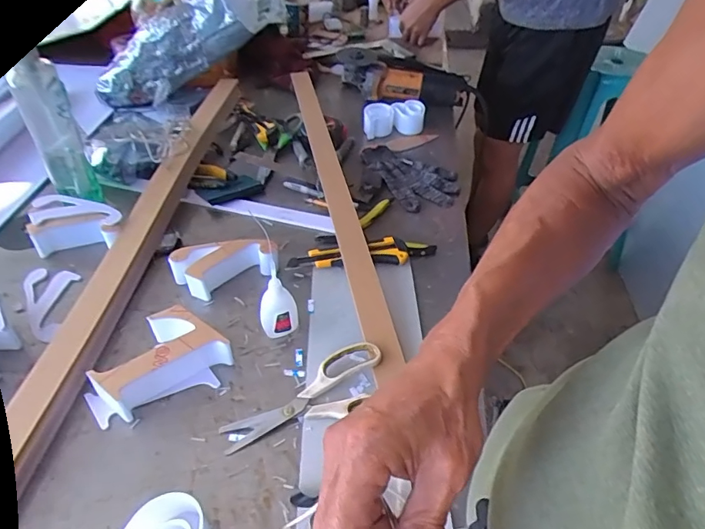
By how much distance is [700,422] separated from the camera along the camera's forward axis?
225 mm

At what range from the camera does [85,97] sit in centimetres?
99.1

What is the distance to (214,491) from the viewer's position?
18.10 inches

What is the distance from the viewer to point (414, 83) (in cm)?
105.5

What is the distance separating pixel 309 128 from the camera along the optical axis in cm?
91.0

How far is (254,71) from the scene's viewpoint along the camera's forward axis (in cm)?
110.3

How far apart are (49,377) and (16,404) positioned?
4.4 cm

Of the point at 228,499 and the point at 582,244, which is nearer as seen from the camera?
the point at 582,244

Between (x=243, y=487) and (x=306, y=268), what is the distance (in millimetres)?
298

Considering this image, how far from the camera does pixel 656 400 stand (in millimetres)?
236

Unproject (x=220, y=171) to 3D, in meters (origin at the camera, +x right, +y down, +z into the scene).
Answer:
(-0.222, -0.157, 0.822)

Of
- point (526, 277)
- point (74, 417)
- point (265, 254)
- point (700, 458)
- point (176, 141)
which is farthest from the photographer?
point (176, 141)

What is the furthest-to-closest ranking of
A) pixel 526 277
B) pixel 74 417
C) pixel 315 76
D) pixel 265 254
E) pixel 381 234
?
pixel 315 76
pixel 381 234
pixel 265 254
pixel 74 417
pixel 526 277

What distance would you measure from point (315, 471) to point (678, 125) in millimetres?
403

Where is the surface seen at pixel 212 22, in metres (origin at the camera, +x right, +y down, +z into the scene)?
(-0.259, -0.447, 0.904)

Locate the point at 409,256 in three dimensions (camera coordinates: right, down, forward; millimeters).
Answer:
(81, -11, 695)

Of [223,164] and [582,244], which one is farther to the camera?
[223,164]

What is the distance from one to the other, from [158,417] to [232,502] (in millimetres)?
125

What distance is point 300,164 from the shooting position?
0.871 metres

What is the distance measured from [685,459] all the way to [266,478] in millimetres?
361

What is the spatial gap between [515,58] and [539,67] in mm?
65

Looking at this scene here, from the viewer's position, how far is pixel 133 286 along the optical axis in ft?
2.159

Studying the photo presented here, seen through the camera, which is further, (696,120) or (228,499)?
(228,499)
